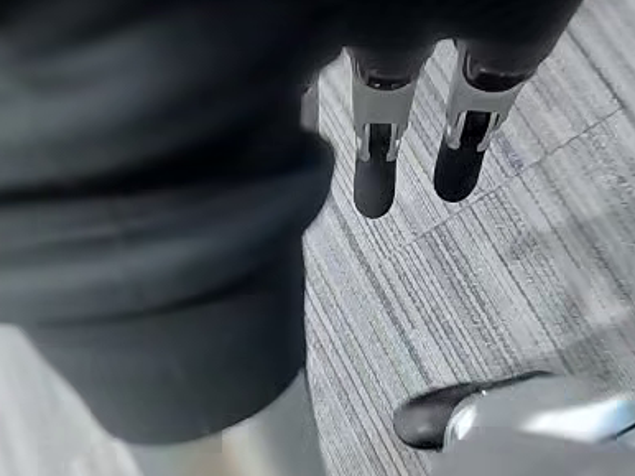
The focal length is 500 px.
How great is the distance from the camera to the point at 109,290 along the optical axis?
0.063m

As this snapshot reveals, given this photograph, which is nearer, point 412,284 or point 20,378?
point 412,284

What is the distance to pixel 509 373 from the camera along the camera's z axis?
20.93 inches

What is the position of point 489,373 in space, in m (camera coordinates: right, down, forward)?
(0.193, 0.151, 0.538)

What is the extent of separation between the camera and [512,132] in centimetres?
58.6

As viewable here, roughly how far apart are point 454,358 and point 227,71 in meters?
0.544

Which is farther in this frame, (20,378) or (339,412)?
(20,378)

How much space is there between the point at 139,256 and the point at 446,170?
0.134 metres

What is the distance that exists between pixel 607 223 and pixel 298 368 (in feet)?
1.783

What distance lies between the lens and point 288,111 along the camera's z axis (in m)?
0.064

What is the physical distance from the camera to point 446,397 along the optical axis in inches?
20.72

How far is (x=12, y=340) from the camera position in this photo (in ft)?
2.786

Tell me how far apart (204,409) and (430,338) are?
51.6 centimetres

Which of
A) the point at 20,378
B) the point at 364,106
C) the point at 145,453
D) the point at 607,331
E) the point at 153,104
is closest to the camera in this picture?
the point at 153,104

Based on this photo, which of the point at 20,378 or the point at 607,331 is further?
the point at 20,378

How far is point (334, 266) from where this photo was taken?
62.9 centimetres

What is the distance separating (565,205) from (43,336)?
57.1 centimetres

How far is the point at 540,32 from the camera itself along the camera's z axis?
0.256 feet

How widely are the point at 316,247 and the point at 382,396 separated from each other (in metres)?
0.207

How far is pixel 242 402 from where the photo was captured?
0.081 meters

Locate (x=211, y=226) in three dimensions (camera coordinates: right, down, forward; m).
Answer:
(-0.013, -0.001, 0.063)

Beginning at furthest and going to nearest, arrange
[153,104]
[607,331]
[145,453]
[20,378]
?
[20,378] → [607,331] → [145,453] → [153,104]

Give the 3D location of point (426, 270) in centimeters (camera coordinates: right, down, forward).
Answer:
(12.9, 3.9, 58.2)
